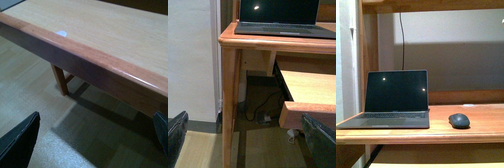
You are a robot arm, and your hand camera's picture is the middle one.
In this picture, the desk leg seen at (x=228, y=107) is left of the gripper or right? left
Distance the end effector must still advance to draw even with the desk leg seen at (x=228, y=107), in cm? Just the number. 31.2
